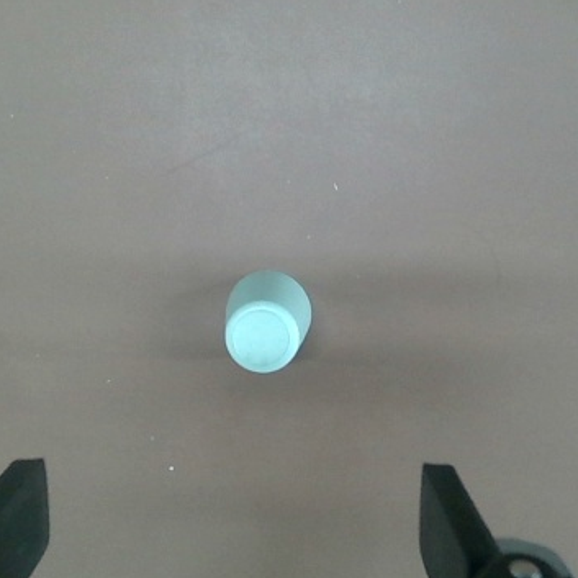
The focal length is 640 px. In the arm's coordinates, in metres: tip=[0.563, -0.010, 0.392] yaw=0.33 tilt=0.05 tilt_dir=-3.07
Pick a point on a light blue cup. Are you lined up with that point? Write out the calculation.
Light blue cup: at (269, 307)
Where the gripper would land: (288, 269)
Offset right in the picture ~ -0.012 m
Offset up in the picture ~ -0.017 m
Picture right, in the arm's axes = (cos(yaw), sin(yaw)) = (cos(0.33), sin(0.33)) = (0.946, 0.324)
Picture up, in the arm's axes = (-sin(yaw), cos(yaw)) = (-0.324, 0.946)
Move = offset right * picture right + offset up * picture up = -0.012 * (0.946, 0.324) + (-0.017) * (-0.324, 0.946) = (-0.006, -0.020) m
New position = tip + move = (0.563, -0.010) + (-0.006, -0.020) = (0.557, -0.030) m
Distance to move = sqrt((-0.006)**2 + (-0.020)**2) = 0.021 m
Lined up (within 0.02 m)? 0.021 >= 0.02, so no
